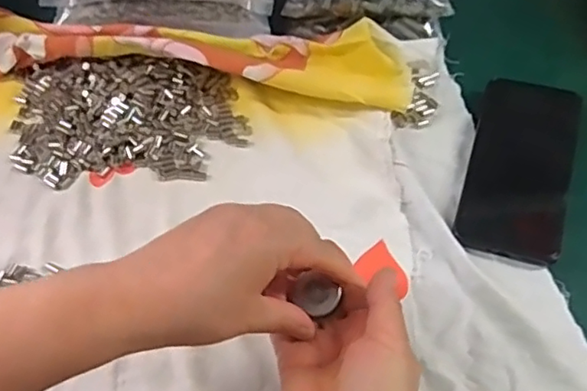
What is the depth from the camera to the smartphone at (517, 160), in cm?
46.0
